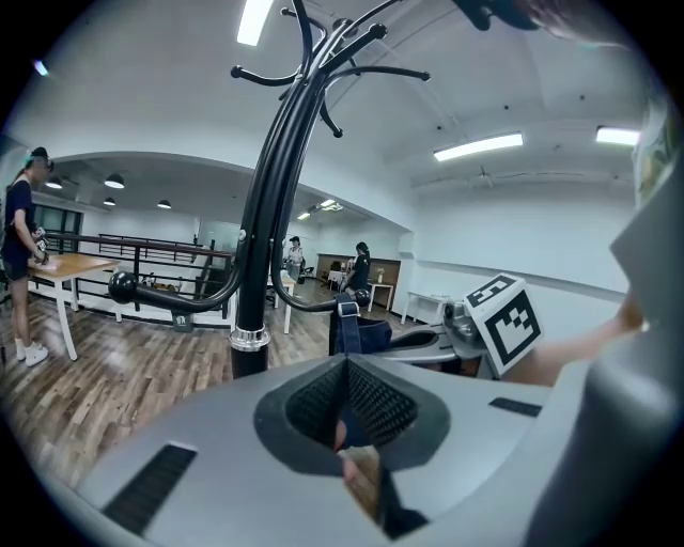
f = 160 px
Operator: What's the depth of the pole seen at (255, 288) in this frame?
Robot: It's 0.17 metres away.
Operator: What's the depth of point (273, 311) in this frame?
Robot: It's 2.79 metres away.
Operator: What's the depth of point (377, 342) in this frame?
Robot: It's 0.18 metres away.
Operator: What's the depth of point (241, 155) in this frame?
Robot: It's 1.64 metres away.
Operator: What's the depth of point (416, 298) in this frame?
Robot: It's 3.39 metres away.
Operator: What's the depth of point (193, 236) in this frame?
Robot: It's 4.05 metres away.
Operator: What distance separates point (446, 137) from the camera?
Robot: 1.74 metres, roughly.
